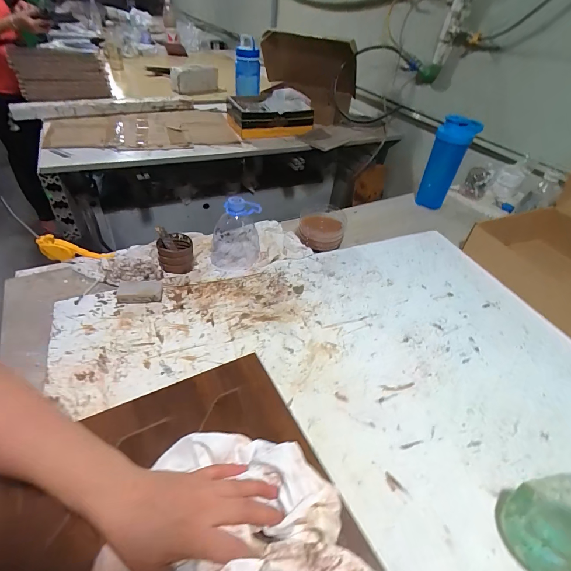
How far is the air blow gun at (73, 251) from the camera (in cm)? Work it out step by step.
Edge pixels: (38, 236), (110, 257)
Real size ≈ 14.7 cm
Size in the image = √((110 - 38)² + (257 - 236)²) = 75 px
Focal length ≈ 340 px
Depth = focal length × real size / size in the image = 340 × 14.7 / 75 = 66.6 cm
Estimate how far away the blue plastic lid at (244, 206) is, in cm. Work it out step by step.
Edge pixels: (224, 207), (259, 204)
Real size ≈ 6.7 cm
Size in the image = √((259 - 224)² + (207 - 204)²) = 35 px
Depth = focal length × real size / size in the image = 340 × 6.7 / 35 = 65.1 cm
